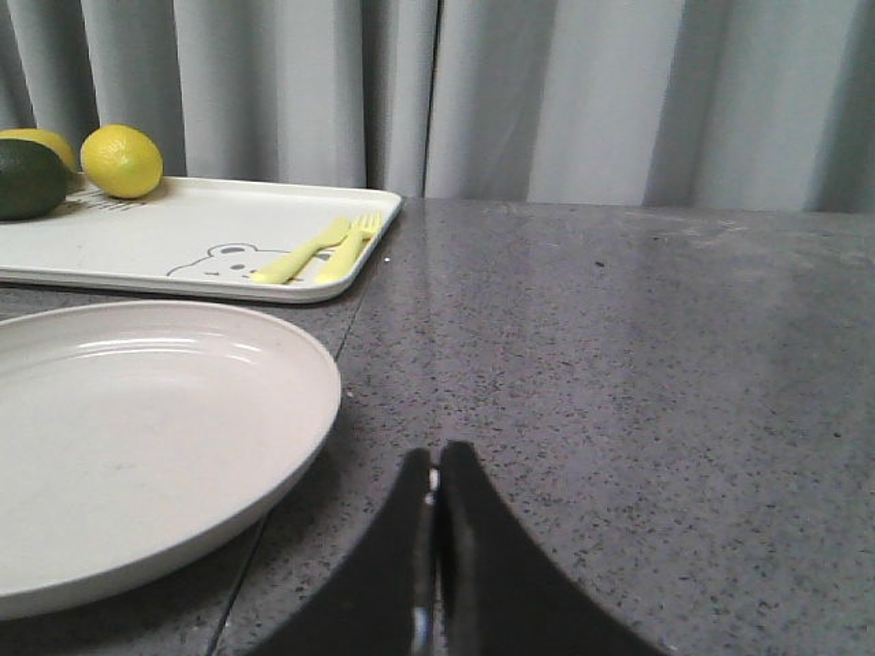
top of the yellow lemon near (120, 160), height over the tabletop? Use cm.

6.4

